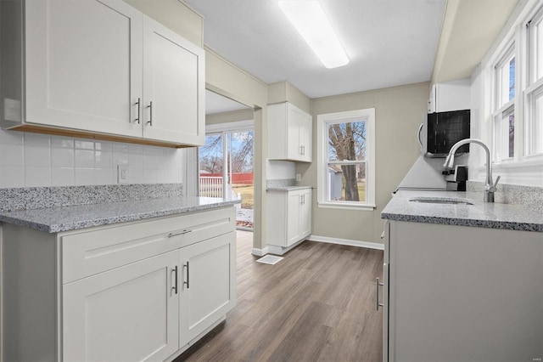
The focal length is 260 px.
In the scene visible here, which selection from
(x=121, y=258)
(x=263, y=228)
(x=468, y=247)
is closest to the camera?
(x=468, y=247)

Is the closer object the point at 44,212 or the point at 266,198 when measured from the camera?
the point at 44,212

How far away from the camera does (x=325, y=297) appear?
241 centimetres

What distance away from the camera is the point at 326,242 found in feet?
14.3

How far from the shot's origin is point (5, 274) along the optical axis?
4.21 feet

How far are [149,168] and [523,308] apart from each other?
221cm

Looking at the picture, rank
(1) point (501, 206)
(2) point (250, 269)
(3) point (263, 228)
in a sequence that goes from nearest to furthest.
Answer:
(1) point (501, 206), (2) point (250, 269), (3) point (263, 228)

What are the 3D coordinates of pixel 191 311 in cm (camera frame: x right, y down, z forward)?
(-49, 79, 159)

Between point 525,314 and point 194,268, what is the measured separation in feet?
5.03

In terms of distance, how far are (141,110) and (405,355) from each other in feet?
6.13

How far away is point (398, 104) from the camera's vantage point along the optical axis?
12.8 ft

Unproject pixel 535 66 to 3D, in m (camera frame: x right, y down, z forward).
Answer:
(1.55, -0.67, 1.54)

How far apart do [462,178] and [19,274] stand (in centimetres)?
343

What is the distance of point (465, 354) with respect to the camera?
101cm

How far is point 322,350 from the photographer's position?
66.3 inches

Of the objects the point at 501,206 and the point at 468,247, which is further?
the point at 501,206

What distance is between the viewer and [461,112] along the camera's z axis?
2.63 meters

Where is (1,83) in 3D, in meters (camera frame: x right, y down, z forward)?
(-1.34, -0.48, 1.29)

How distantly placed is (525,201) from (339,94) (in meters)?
3.26

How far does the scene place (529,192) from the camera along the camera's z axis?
1.39m

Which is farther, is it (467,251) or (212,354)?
(212,354)

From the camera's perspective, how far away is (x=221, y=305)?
1851 mm

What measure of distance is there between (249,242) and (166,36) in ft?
11.0
